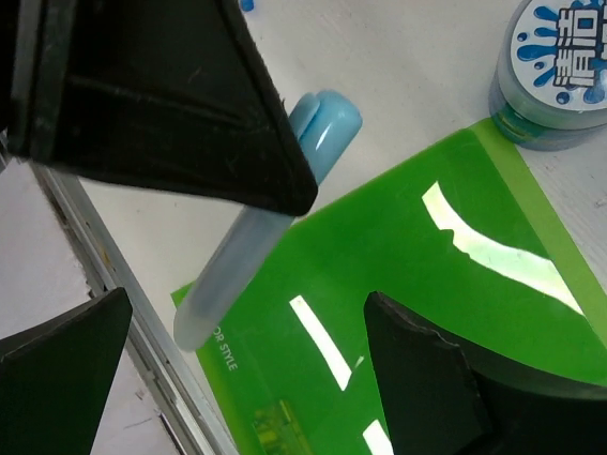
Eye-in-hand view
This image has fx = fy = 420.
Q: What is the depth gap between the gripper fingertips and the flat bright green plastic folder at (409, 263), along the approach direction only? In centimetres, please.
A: 7.9 centimeters
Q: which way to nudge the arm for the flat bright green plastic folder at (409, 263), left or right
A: Right
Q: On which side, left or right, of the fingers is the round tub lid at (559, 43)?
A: Right
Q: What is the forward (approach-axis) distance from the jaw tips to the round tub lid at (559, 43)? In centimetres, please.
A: 9.3 centimeters
